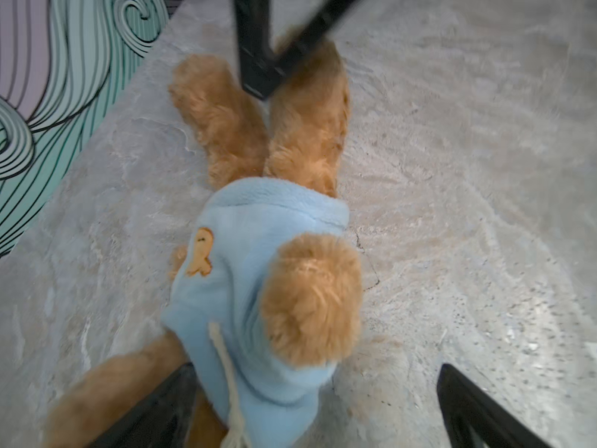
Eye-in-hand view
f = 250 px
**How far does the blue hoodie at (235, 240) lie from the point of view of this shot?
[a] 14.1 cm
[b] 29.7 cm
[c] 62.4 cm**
a

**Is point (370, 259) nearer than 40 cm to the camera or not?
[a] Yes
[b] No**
a

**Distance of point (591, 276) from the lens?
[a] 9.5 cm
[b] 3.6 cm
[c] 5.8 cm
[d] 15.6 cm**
d

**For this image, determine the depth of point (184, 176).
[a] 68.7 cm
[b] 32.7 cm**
b

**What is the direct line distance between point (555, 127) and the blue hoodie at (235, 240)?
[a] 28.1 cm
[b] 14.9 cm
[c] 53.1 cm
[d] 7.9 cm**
a

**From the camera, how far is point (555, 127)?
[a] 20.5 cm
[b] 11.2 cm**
a

